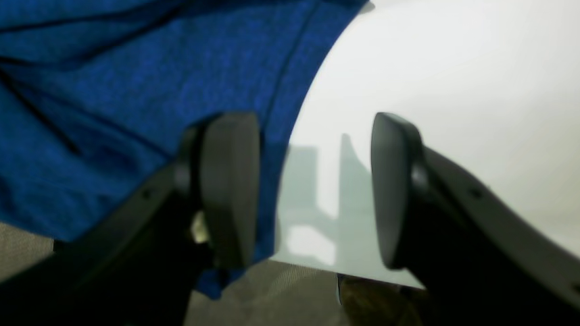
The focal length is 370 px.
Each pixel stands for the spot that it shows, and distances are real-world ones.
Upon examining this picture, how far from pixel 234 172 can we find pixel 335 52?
103mm

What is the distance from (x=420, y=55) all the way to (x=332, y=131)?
0.06 meters

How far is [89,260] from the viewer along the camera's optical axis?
6.5 centimetres

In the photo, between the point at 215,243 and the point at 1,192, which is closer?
the point at 215,243

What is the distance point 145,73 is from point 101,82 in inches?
0.73

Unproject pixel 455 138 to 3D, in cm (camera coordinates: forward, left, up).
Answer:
(18.7, -8.8, 1.3)

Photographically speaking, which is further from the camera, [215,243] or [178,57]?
[178,57]

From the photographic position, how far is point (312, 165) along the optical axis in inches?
7.45

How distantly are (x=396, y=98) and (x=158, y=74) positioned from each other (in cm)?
11.0

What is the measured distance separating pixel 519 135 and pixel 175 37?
0.18 metres

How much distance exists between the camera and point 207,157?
8.6 centimetres

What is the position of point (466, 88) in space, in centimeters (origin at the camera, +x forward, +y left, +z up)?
(17.9, -9.0, 3.8)

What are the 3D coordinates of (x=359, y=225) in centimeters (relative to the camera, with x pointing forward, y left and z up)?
(20.2, -3.9, -3.4)

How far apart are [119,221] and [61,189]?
123 mm

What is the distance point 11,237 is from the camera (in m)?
0.90

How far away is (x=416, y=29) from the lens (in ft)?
0.56

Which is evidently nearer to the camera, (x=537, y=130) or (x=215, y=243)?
(x=215, y=243)

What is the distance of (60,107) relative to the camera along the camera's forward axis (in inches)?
6.70

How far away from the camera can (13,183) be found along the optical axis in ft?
0.59

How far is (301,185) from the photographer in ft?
0.63

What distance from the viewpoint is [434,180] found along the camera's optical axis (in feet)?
0.26
